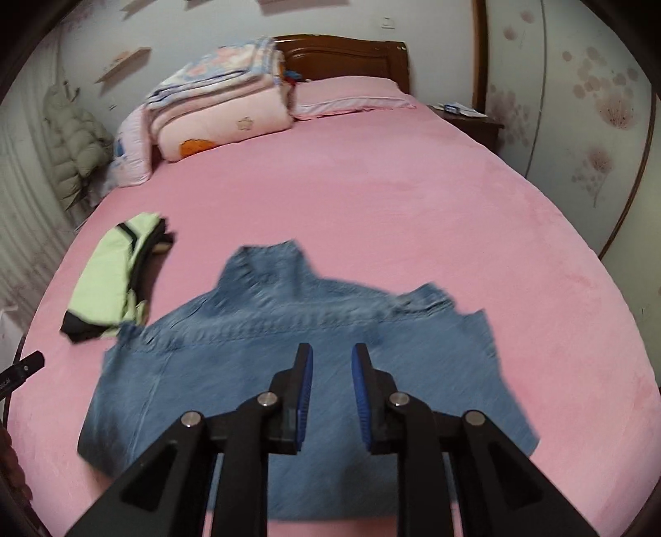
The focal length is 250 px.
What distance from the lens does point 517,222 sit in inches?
15.88

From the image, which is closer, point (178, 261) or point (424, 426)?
point (424, 426)

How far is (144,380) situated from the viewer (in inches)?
10.59

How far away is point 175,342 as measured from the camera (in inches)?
12.21

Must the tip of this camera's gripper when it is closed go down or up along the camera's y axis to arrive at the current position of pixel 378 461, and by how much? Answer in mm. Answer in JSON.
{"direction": "down", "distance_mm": 125}

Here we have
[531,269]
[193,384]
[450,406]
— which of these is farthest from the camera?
[531,269]

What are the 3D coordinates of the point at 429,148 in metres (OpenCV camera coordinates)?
(0.306, -0.420, 0.659)

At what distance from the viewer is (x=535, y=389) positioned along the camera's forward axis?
206 millimetres

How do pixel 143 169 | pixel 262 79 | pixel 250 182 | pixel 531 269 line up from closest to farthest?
pixel 531 269 < pixel 250 182 < pixel 262 79 < pixel 143 169

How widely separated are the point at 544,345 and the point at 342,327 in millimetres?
276

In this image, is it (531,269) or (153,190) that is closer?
(531,269)

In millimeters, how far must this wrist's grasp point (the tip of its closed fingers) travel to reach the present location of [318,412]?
140

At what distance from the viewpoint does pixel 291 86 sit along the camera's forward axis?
1100 mm

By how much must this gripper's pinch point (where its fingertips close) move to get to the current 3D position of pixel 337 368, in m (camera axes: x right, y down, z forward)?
(0.006, 0.053, 0.133)

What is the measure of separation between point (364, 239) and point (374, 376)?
33.4cm

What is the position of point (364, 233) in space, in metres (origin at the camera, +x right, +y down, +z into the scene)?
(0.057, -0.086, 0.418)

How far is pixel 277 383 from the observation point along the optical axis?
9.1 cm

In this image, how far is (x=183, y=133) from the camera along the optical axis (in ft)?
2.710

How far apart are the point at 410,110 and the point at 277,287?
1170 mm

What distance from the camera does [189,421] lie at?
6.4 centimetres

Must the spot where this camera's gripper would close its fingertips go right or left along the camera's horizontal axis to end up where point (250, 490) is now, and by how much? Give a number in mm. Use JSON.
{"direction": "left", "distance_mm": 20}

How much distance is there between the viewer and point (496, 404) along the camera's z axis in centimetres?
20.2

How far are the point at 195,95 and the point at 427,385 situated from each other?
1.211m

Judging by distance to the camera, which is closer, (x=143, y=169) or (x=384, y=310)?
(x=384, y=310)

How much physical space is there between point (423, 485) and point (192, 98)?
1238 mm

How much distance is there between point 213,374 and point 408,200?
1.500ft

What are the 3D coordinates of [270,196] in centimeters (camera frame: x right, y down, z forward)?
(-13.9, -20.3, 54.5)
